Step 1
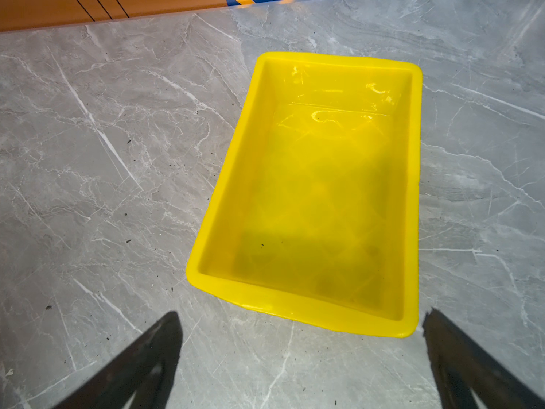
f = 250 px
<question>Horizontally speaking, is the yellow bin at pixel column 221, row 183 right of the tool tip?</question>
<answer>No</answer>
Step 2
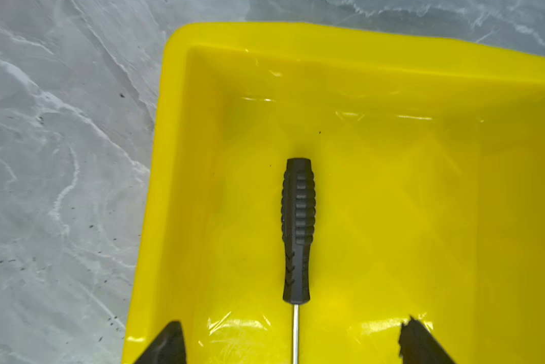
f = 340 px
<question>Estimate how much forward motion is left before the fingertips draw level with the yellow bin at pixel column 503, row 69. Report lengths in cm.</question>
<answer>7.9 cm</answer>
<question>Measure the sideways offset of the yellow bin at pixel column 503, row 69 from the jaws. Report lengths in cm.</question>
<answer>8.5 cm to the right</answer>
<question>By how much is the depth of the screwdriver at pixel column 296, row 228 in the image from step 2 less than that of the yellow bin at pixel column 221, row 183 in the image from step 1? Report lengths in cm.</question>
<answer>3.9 cm</answer>
